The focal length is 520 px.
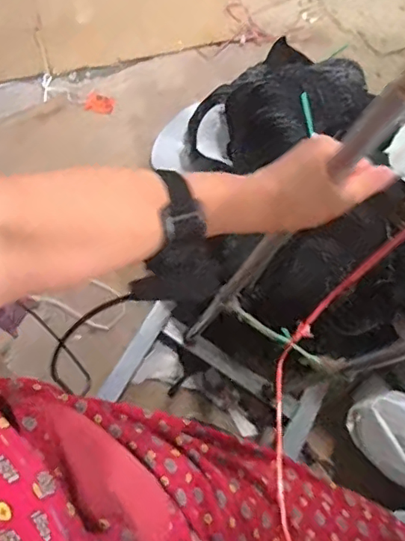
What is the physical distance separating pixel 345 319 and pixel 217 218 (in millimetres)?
633

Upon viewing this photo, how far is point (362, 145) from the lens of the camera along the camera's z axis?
0.382m

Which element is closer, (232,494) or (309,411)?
(232,494)

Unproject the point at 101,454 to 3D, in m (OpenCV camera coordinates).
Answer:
(-0.080, 0.136, 0.422)

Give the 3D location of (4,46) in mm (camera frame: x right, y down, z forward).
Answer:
(-509, -573, 1216)

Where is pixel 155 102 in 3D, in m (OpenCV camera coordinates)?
(-0.115, -0.414, 1.231)

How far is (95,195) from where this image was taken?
35.3 centimetres

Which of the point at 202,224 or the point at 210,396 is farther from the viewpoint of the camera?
the point at 210,396

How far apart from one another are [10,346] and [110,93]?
636 mm

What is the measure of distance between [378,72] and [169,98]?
556 millimetres

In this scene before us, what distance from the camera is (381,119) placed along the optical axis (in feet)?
1.150

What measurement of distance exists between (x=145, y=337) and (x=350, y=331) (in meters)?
0.378

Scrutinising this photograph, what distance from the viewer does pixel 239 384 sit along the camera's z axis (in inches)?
42.98

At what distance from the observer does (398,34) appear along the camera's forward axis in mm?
1405

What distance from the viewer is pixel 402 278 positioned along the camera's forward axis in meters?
0.946

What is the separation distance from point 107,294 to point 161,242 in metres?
0.725

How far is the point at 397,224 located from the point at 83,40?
2.869 ft

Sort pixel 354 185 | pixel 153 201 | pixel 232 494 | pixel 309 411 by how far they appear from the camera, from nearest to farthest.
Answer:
pixel 153 201, pixel 354 185, pixel 232 494, pixel 309 411

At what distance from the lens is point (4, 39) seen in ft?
4.008

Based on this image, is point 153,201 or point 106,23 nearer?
point 153,201

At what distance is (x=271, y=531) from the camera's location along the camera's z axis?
20.79 inches

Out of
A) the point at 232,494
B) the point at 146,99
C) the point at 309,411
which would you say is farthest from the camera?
the point at 146,99

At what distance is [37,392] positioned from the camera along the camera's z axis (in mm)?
465
